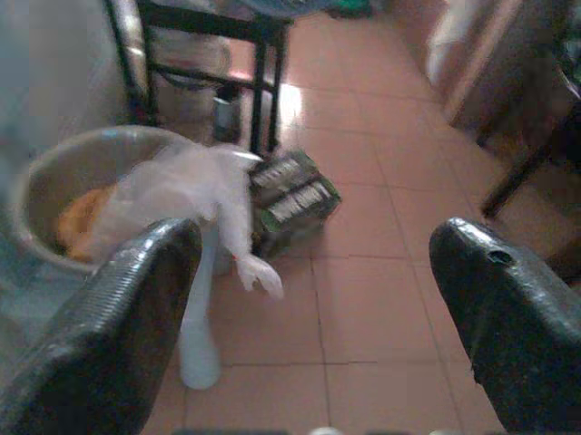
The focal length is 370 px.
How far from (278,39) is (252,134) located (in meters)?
0.23

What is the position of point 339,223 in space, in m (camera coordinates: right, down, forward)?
(0.126, 0.018, 1.015)

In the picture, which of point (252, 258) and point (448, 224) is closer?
point (448, 224)

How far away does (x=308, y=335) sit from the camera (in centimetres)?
82.1

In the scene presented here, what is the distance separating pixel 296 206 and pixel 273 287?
237 millimetres

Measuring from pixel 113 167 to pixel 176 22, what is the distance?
17.58 inches

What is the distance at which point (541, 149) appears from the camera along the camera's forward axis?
36.87 inches

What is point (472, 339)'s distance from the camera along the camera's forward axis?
0.08 m

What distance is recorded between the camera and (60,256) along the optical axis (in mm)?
426

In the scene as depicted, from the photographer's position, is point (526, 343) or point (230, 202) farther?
point (230, 202)

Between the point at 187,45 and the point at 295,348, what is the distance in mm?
792

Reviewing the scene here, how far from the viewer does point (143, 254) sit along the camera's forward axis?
0.236 ft

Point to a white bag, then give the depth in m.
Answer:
[181,186], 0.463 m

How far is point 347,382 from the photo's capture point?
775mm

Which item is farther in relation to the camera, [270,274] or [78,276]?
[270,274]

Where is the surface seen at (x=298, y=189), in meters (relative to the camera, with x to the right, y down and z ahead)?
(0.012, -0.064, 0.875)

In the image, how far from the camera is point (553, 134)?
2.966ft

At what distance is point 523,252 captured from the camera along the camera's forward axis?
73mm
